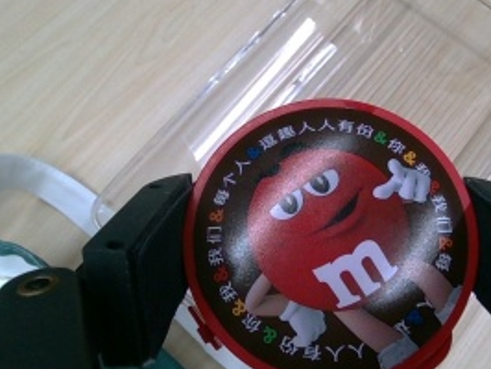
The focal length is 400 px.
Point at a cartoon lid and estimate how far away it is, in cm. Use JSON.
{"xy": [333, 237], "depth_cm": 7.8}
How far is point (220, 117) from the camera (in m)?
0.280
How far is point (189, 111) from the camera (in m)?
0.281
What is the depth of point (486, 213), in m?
0.086
